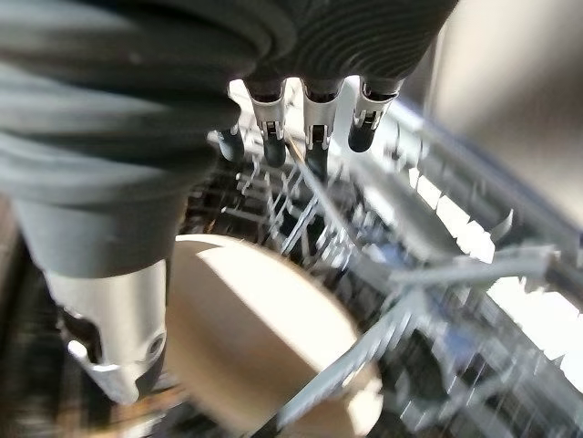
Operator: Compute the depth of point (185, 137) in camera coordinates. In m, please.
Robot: Approximately 0.054 m.
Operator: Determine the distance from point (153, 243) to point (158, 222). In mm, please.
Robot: About 5 mm.
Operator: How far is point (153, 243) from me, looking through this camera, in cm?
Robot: Roughly 6.2 cm.
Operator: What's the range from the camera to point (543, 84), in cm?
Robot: Point (543, 84) sits about 22.1 cm away.
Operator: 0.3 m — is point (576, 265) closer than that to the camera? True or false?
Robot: True.
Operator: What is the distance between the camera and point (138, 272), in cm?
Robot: That's 6.3 cm.
